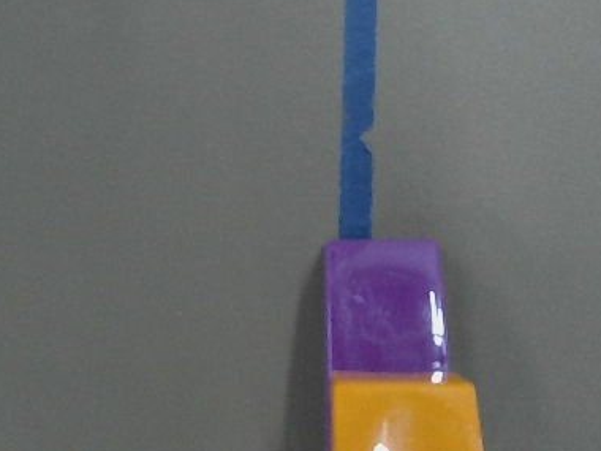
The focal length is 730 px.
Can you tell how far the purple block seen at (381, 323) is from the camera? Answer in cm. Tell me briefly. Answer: The estimated depth of the purple block seen at (381, 323) from the camera is 18.3 cm.
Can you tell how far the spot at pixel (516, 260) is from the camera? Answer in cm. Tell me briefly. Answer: The estimated depth of the spot at pixel (516, 260) from the camera is 21.5 cm.
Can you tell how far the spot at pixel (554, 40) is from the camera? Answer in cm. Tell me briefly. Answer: The estimated depth of the spot at pixel (554, 40) from the camera is 21.6 cm.
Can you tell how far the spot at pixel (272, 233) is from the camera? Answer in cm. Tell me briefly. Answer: The estimated depth of the spot at pixel (272, 233) from the camera is 21.8 cm.
